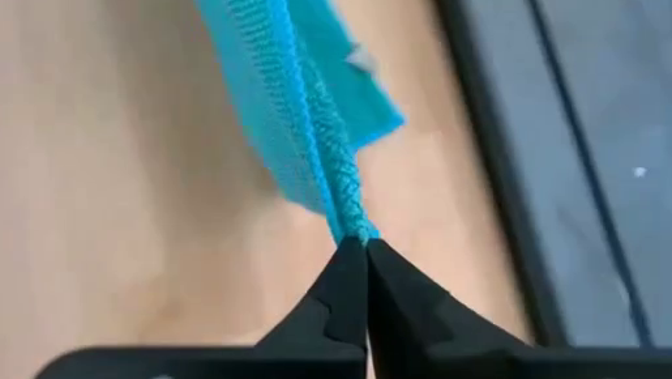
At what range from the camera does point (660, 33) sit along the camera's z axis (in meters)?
1.791

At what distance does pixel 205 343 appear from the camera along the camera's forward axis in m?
0.241

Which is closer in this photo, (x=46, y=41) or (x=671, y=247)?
(x=46, y=41)

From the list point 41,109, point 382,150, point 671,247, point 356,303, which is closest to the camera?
point 356,303

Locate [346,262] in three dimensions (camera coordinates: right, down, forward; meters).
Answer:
(0.002, 0.015, 0.089)

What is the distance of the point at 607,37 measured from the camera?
163.5 cm

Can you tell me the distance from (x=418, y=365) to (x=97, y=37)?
266mm

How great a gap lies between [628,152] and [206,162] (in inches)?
69.51

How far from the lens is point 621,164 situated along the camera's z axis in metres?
1.553

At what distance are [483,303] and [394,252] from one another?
10.01 inches

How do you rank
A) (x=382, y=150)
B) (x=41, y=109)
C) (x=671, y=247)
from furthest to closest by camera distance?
(x=671, y=247) → (x=382, y=150) → (x=41, y=109)

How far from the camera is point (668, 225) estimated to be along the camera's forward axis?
1.594 m

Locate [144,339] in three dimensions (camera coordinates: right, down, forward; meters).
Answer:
(-0.107, 0.083, 0.230)

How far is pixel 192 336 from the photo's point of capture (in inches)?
9.44

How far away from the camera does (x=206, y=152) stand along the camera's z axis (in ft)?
0.850

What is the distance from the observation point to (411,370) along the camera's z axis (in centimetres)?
6.4

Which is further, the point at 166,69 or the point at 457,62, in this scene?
the point at 457,62

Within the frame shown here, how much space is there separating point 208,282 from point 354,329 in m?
0.203

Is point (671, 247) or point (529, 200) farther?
point (671, 247)

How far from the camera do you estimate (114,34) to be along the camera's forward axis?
0.249 metres

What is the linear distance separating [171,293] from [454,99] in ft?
0.822

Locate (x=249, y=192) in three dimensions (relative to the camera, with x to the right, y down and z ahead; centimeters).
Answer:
(-5.5, 0.2, 26.5)

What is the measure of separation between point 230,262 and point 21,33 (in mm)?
174
